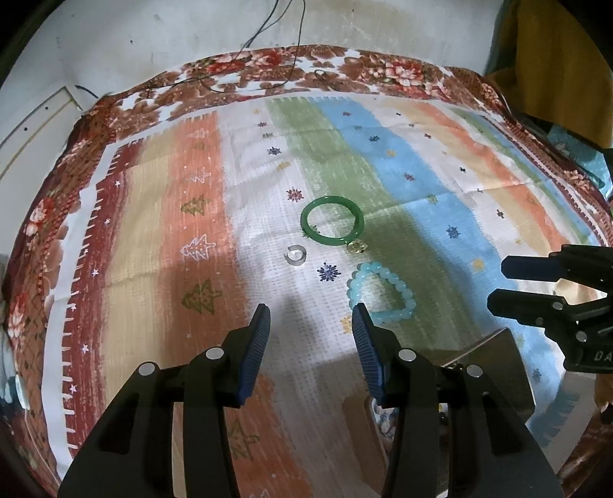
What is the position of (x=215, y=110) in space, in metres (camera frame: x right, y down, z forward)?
(-0.226, -0.338, 0.453)

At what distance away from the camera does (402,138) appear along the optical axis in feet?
1.362

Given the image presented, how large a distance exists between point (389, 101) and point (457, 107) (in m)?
0.368

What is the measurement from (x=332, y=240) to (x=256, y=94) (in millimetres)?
500

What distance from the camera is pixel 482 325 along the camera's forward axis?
208 mm

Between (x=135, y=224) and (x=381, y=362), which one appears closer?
(x=381, y=362)

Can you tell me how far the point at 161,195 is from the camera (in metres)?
0.295

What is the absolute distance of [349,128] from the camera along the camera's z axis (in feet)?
1.380

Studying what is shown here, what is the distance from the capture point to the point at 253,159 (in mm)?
345

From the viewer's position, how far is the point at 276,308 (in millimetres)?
216

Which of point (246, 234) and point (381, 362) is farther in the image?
point (246, 234)

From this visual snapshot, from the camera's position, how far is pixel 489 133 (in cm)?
54.8

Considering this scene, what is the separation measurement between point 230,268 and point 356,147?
11.74 inches

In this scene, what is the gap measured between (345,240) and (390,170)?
171mm

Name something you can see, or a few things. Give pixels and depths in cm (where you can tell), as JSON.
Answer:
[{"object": "silver open ring", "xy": [295, 254]}, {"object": "light-blue bead bracelet", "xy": [383, 295]}, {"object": "green bangle", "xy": [332, 219]}, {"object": "striped cloth", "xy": [422, 161], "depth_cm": 37.2}, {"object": "small gold ring", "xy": [356, 246]}]

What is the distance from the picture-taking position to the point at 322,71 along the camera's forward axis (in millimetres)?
631

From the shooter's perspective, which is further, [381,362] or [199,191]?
[199,191]

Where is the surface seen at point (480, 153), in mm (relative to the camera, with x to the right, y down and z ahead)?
(426, -250, 437)
